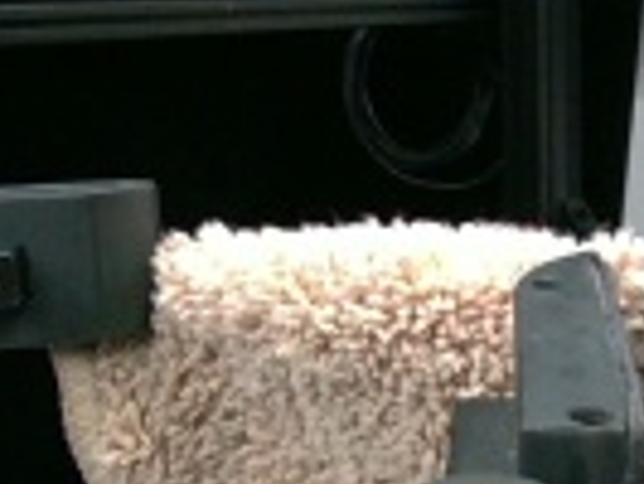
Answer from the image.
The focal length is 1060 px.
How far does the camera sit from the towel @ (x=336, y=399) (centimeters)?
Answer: 15.4 cm
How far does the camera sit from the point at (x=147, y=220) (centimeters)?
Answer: 18.0 cm
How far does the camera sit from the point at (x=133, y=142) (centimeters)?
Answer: 128.8 cm
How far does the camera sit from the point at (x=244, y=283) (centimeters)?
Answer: 16.9 cm
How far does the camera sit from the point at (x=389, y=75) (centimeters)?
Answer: 143.2 cm
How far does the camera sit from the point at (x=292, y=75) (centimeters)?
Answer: 137.3 cm
